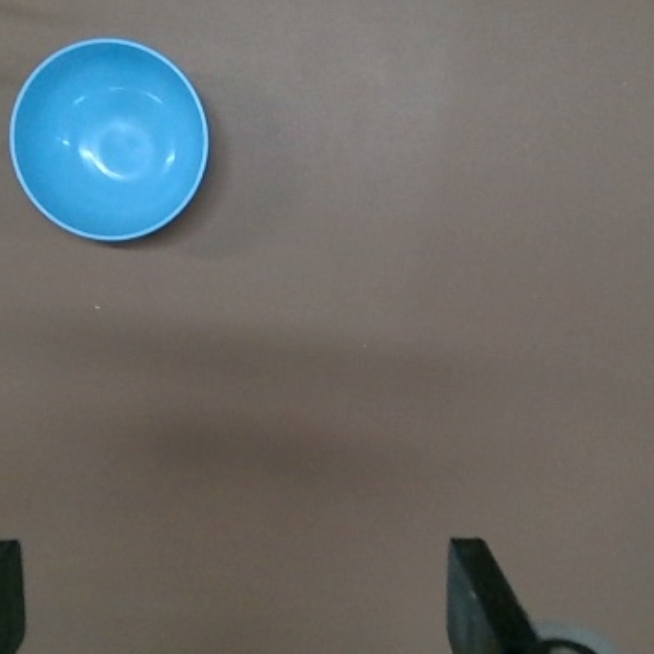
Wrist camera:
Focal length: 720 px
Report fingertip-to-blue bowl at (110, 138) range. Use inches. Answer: Approx. 16.2 in
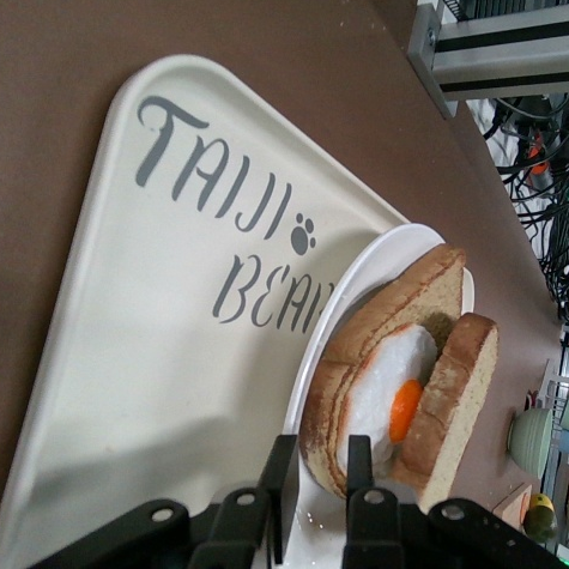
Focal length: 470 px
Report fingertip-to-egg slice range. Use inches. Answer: Approx. 3.3 in
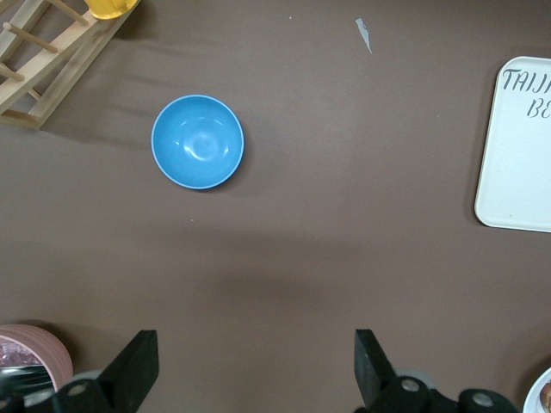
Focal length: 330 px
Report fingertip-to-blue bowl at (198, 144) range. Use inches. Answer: Approx. 16.1 in
